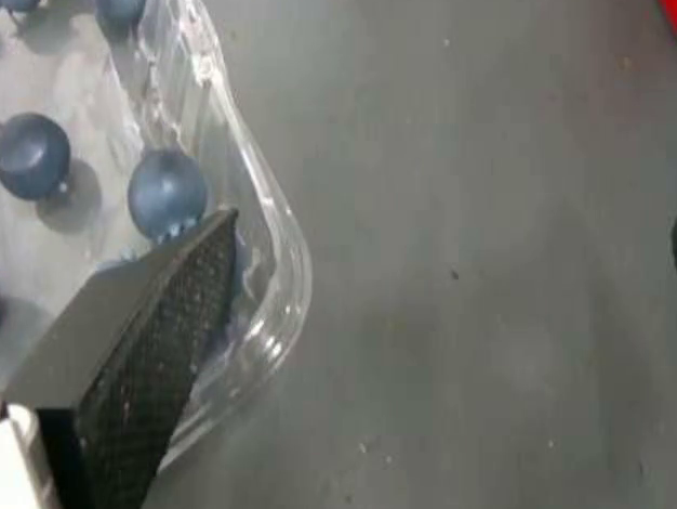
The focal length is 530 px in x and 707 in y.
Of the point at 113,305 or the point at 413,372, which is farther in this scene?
the point at 413,372

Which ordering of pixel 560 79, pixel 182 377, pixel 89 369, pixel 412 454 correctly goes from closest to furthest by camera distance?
pixel 89 369, pixel 182 377, pixel 412 454, pixel 560 79

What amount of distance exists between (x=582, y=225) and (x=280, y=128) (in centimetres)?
10.3

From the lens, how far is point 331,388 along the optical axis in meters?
0.139

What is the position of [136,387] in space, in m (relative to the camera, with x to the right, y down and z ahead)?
(-0.030, 0.015, 0.085)

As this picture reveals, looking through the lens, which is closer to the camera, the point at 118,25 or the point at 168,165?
the point at 168,165

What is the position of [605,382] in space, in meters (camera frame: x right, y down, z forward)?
(0.070, 0.026, 0.132)

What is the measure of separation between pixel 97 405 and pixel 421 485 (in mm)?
77

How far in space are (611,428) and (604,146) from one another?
0.076 m

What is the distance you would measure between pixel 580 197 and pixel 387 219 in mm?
62

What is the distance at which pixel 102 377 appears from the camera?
0.078m

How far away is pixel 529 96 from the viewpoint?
18.1 centimetres

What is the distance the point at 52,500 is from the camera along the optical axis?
0.236 ft

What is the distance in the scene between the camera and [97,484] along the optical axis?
0.076 metres

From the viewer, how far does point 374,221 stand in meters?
0.161

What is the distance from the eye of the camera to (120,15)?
199 millimetres

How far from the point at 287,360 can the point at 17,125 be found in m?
0.096

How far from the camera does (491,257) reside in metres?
0.152

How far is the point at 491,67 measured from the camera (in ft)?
0.618

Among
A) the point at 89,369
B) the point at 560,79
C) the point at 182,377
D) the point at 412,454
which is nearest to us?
the point at 89,369

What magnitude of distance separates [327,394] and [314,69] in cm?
9.6

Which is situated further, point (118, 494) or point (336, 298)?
point (336, 298)

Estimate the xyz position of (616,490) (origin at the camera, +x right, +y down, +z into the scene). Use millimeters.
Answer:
(67, 43, 120)
